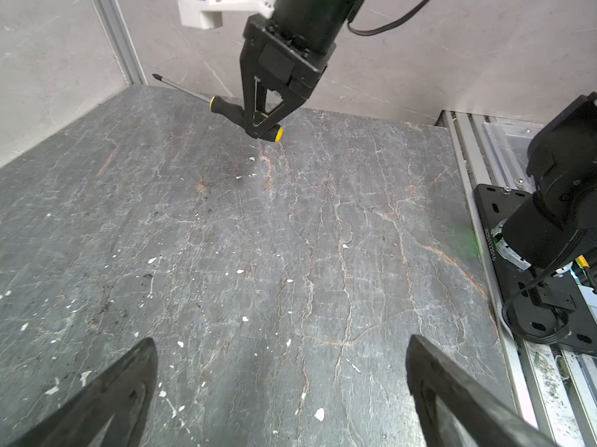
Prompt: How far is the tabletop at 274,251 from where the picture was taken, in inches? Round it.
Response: about 12 in

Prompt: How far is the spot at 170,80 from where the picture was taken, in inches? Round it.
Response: about 23 in

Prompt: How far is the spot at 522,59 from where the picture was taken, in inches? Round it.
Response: about 19 in

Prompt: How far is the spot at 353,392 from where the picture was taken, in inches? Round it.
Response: about 9 in

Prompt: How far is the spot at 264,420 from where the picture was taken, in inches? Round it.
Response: about 8 in

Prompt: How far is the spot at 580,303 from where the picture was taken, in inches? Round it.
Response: about 10 in

